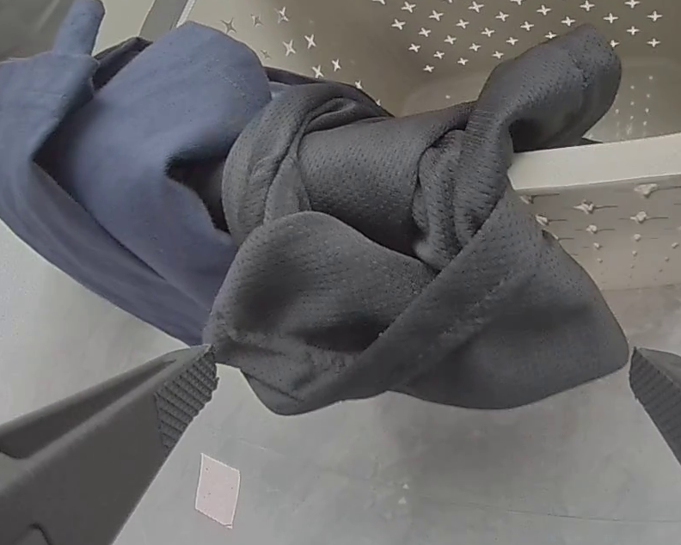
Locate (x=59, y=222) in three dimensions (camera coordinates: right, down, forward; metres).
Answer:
(-0.103, -0.013, 0.154)

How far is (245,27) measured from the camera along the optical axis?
294 mm

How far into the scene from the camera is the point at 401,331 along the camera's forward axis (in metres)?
0.10

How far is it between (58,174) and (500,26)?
0.38 m

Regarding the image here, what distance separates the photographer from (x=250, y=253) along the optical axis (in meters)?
0.12

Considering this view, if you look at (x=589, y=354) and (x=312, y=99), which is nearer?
(x=589, y=354)

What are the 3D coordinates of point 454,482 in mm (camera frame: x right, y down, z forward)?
(96, 195, 400)

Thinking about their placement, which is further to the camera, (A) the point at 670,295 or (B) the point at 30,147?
(A) the point at 670,295

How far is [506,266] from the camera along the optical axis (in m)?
0.09

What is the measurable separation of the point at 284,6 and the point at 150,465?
0.33 meters

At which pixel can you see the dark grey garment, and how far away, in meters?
[394, 245], 0.114 meters

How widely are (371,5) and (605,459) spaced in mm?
444

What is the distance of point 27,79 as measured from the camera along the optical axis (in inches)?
5.98

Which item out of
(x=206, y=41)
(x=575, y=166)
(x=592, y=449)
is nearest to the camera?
(x=575, y=166)

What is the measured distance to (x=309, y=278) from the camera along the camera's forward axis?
0.11 m

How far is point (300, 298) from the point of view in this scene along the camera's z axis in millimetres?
119

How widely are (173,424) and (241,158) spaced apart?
7.1 cm

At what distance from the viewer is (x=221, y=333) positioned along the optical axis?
0.433 ft
